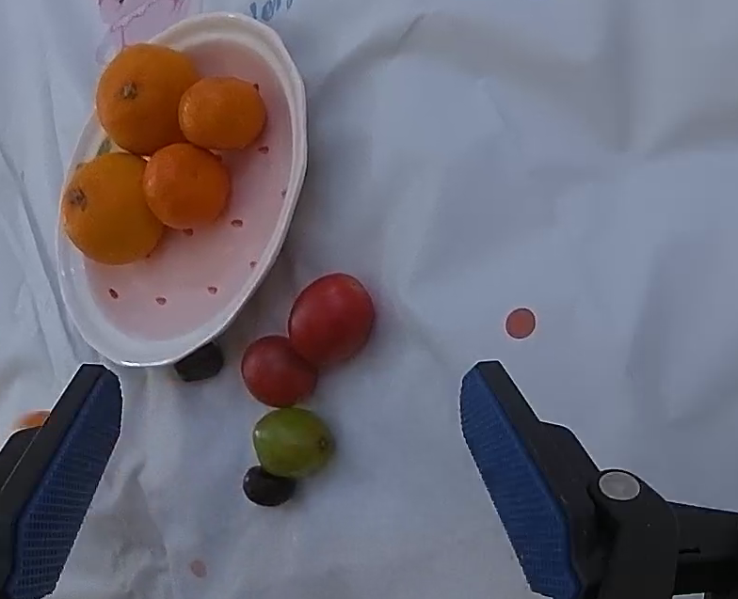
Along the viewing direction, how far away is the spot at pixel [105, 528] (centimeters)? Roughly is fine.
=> 29cm
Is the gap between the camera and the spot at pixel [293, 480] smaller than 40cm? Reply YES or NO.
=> YES
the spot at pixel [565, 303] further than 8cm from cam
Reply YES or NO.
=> YES
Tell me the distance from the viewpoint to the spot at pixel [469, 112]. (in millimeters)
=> 217mm
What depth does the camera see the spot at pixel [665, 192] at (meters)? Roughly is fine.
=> 0.18m
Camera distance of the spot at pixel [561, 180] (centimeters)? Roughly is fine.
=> 20cm
